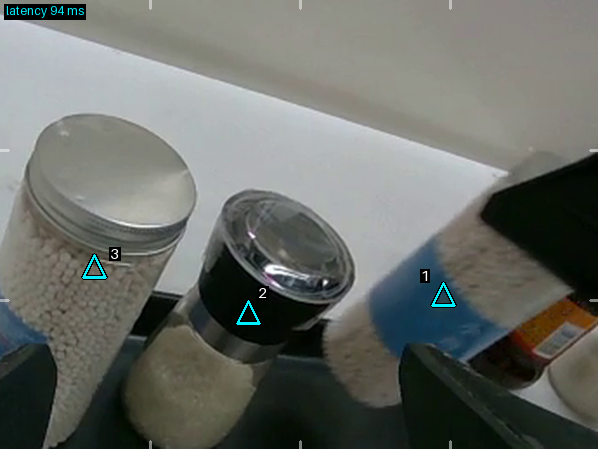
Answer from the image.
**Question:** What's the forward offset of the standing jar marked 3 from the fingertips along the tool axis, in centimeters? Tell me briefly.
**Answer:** Around 6.5 cm forward.

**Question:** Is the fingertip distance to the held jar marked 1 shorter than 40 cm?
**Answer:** Yep.

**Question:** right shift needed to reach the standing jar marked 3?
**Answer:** Nope.

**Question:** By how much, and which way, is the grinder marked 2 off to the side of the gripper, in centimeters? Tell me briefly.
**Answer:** Looks like 0.6 cm to the right.

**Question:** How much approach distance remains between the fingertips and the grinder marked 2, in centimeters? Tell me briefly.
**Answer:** Approx. 8.2 cm.

